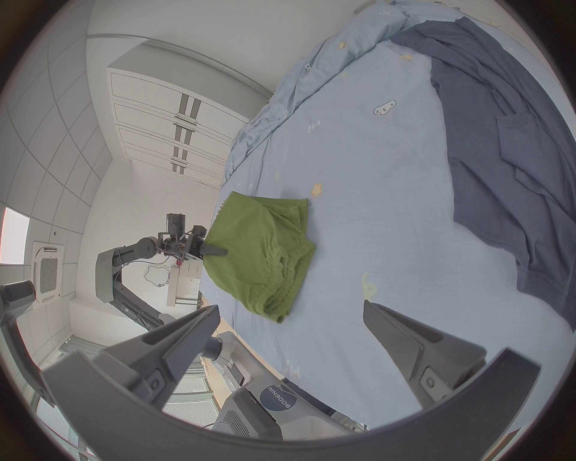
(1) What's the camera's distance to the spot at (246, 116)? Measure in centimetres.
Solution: approximately 116.2 centimeters
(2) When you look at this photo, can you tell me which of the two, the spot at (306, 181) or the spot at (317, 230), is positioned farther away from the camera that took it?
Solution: the spot at (306, 181)
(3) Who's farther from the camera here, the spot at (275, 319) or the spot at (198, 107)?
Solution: the spot at (198, 107)
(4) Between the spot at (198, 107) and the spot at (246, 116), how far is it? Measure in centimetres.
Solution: approximately 44.9 centimeters
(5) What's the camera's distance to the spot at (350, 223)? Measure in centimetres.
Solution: approximately 25.5 centimeters
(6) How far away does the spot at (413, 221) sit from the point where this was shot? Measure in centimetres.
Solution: approximately 17.4 centimeters
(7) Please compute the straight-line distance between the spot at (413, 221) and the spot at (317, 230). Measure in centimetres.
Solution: approximately 17.5 centimeters
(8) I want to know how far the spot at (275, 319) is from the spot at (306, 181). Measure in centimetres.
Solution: approximately 32.9 centimeters
